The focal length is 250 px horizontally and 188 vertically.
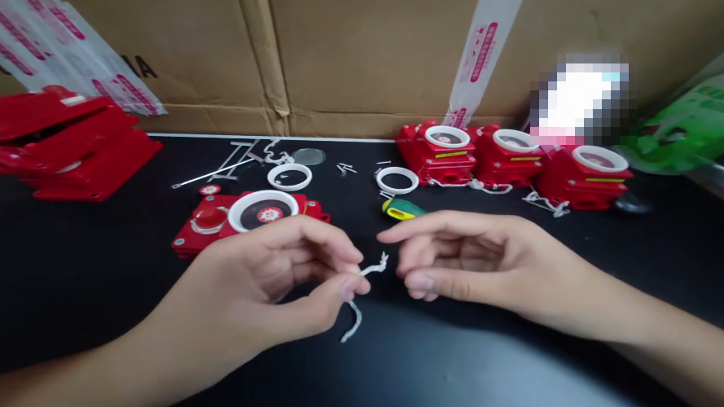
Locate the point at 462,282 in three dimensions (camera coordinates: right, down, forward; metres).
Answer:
(0.057, 0.058, 0.160)

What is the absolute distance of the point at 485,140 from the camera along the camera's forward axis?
32.0 centimetres

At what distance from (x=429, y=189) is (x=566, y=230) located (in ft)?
0.534

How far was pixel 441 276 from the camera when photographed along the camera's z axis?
0.538 ft

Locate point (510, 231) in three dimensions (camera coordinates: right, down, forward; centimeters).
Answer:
(9.2, 2.1, 16.8)

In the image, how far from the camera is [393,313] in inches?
9.91

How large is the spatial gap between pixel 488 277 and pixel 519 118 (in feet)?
1.143

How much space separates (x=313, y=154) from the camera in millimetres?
346

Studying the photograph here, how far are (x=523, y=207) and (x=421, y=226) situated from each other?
21.7 cm

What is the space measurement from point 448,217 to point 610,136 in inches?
15.29

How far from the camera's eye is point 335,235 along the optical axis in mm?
156

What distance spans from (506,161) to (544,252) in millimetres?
191

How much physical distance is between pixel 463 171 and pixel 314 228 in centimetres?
25.0

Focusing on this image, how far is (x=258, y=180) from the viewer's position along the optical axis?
0.310m

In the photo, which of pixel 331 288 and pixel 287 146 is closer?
pixel 331 288

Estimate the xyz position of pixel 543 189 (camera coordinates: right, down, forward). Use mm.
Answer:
(231, -26, 333)

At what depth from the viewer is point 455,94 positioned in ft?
1.070

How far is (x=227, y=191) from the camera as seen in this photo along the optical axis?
0.285m

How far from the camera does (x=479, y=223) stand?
0.172 meters
